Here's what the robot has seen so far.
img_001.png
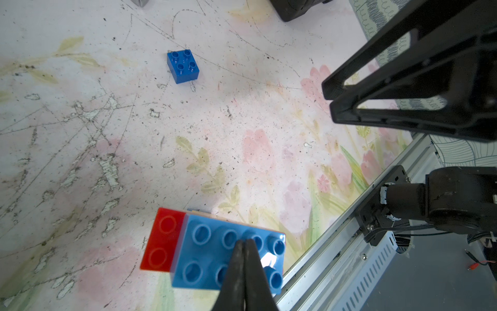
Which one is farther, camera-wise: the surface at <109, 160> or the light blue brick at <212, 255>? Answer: Probably the surface at <109, 160>.
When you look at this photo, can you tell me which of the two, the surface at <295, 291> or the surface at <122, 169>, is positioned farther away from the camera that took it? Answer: The surface at <295, 291> is more distant.
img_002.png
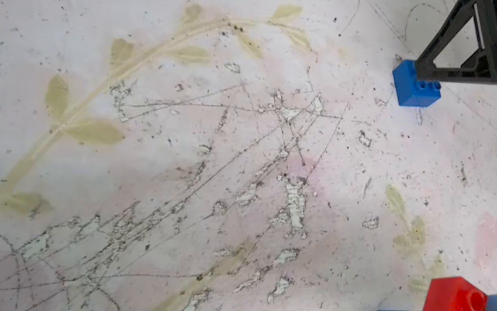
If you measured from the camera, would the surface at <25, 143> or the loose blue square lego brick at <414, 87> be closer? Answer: Pretty sure it's the surface at <25, 143>.
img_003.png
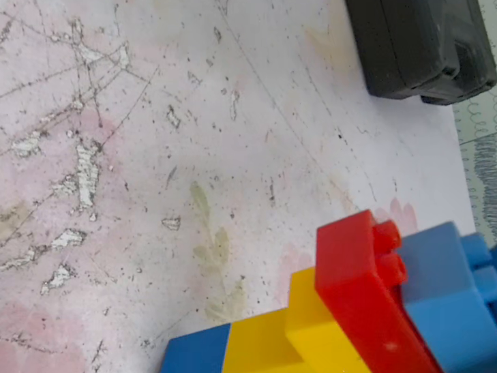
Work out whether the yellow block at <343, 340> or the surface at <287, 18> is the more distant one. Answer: The surface at <287, 18> is further.
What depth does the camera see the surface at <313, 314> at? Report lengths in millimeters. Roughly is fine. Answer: Looks like 172 mm.
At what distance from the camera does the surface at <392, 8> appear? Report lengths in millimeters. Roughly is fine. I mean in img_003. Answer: I'd say 528 mm.
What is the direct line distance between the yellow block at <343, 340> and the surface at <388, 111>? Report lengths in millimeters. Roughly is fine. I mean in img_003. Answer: Looks like 439 mm.
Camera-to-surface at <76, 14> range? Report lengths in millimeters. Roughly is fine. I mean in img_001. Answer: Roughly 208 mm.
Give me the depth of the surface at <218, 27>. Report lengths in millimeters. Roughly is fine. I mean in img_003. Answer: Depth: 350 mm.
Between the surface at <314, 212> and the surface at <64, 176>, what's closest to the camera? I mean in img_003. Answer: The surface at <64, 176>.
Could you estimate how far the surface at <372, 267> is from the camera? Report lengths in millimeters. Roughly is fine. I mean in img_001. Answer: I'd say 321 mm.
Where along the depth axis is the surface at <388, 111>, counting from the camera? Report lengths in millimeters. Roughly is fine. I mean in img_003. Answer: That's 579 mm.
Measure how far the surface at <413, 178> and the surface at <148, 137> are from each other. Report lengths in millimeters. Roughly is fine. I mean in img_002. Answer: About 199 mm apart.
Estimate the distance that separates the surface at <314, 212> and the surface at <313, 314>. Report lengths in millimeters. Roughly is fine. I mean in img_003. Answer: Straight line: 227 mm.
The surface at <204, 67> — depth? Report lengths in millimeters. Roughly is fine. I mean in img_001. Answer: Roughly 264 mm.
